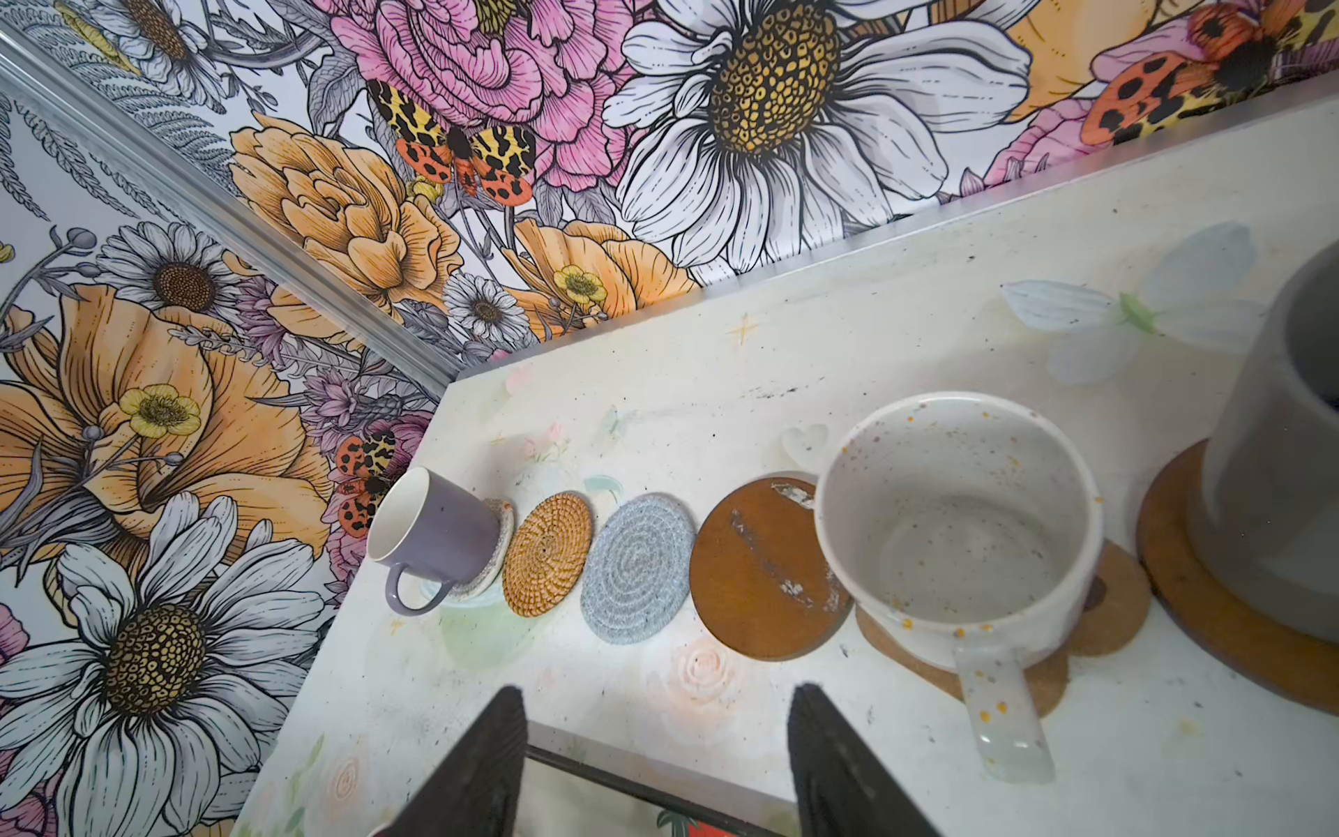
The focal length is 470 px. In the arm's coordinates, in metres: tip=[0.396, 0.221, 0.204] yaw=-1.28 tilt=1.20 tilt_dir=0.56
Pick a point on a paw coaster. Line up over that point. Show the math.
Paw coaster: at (1111, 616)
Where the gripper would land: (877, 773)
Error right in the image ≈ 0.112 m
Error up in the image ≈ 0.049 m
Image right, in the arm's axes = (cos(yaw), sin(yaw)) = (cos(-1.28), sin(-1.28)) = (0.287, -0.958)
Image up, in the arm's axes = (-sin(yaw), cos(yaw)) = (0.958, 0.287)
Move = error right * image right + error up * image up = 0.112 * (0.287, -0.958) + 0.049 * (0.958, 0.287) = (0.079, -0.093) m
Goal = tip + move = (0.396, 0.221) + (0.079, -0.093) = (0.475, 0.128) m
Distance to move = sqrt(0.079^2 + (-0.093)^2) = 0.122 m
Lined up already (within 0.02 m)? 0.122 >= 0.02, so no
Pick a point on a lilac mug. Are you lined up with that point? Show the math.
Lilac mug: at (434, 541)
Where the gripper would land: (877, 773)
Error right in the image ≈ -0.314 m
Error up in the image ≈ 0.170 m
Image right, in the arm's axes = (cos(yaw), sin(yaw)) = (cos(-1.28), sin(-1.28)) = (0.287, -0.958)
Image up, in the arm's axes = (-sin(yaw), cos(yaw)) = (0.958, 0.287)
Move = error right * image right + error up * image up = -0.314 * (0.287, -0.958) + 0.170 * (0.958, 0.287) = (0.073, 0.350) m
Goal = tip + move = (0.396, 0.221) + (0.073, 0.350) = (0.469, 0.571) m
Distance to move = sqrt(0.073^2 + 0.350^2) = 0.358 m
Lined up (within 0.02 m)? 0.358 >= 0.02, so no
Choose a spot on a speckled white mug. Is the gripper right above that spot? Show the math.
Speckled white mug: at (956, 535)
Where the gripper would land: (877, 773)
Error right in the image ≈ 0.068 m
Error up in the image ≈ 0.091 m
Image right, in the arm's axes = (cos(yaw), sin(yaw)) = (cos(-1.28), sin(-1.28)) = (0.287, -0.958)
Image up, in the arm's axes = (-sin(yaw), cos(yaw)) = (0.958, 0.287)
Move = error right * image right + error up * image up = 0.068 * (0.287, -0.958) + 0.091 * (0.958, 0.287) = (0.107, -0.039) m
Goal = tip + move = (0.396, 0.221) + (0.107, -0.039) = (0.503, 0.182) m
Distance to move = sqrt(0.107^2 + (-0.039)^2) = 0.114 m
Lined up (within 0.02 m)? 0.114 >= 0.02, so no
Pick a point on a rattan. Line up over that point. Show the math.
Rattan: at (547, 553)
Where the gripper would land: (877, 773)
Error right in the image ≈ -0.239 m
Error up in the image ≈ 0.164 m
Image right, in the arm's axes = (cos(yaw), sin(yaw)) = (cos(-1.28), sin(-1.28)) = (0.287, -0.958)
Image up, in the arm's axes = (-sin(yaw), cos(yaw)) = (0.958, 0.287)
Move = error right * image right + error up * image up = -0.239 * (0.287, -0.958) + 0.164 * (0.958, 0.287) = (0.089, 0.276) m
Goal = tip + move = (0.396, 0.221) + (0.089, 0.276) = (0.485, 0.497) m
Distance to move = sqrt(0.089^2 + 0.276^2) = 0.290 m
Lined up already (within 0.02 m)? 0.290 >= 0.02, so no
